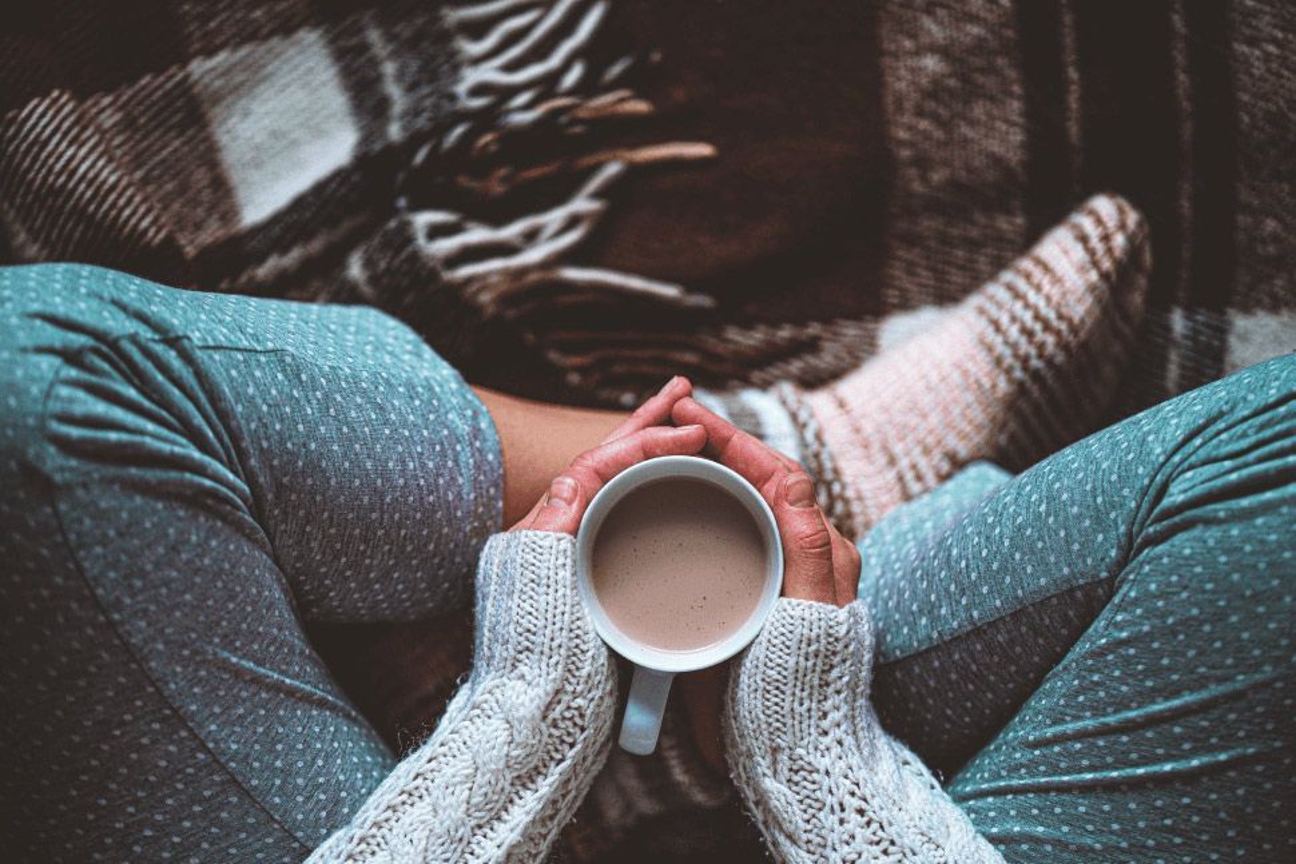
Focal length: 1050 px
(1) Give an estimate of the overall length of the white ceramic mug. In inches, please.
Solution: 4.8
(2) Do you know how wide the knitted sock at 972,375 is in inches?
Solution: 3.5
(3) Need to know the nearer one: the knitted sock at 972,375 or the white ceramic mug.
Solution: white ceramic mug
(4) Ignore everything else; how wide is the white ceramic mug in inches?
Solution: 3.1
